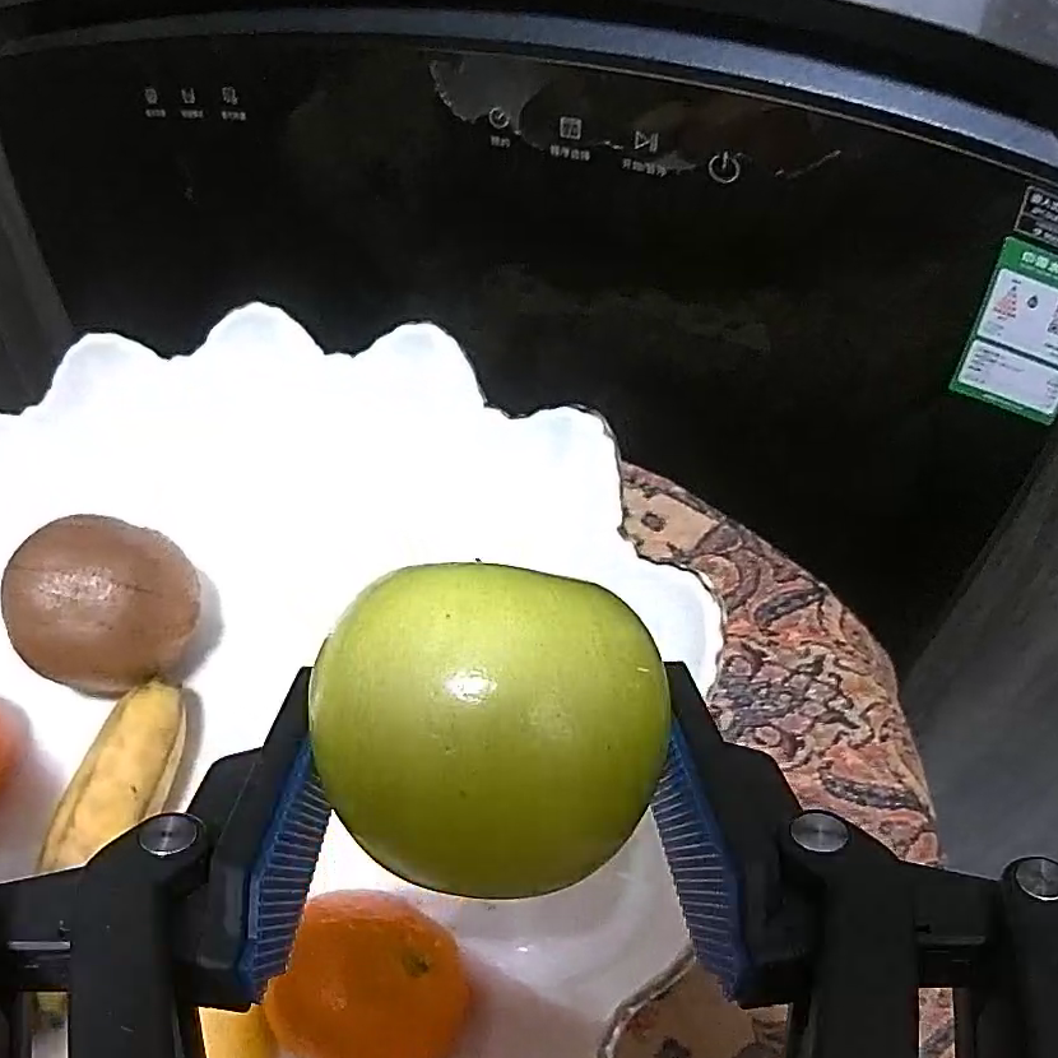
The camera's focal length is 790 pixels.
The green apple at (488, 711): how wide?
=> I'd estimate 45 millimeters.
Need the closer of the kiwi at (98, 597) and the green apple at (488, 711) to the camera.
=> The green apple is closer.
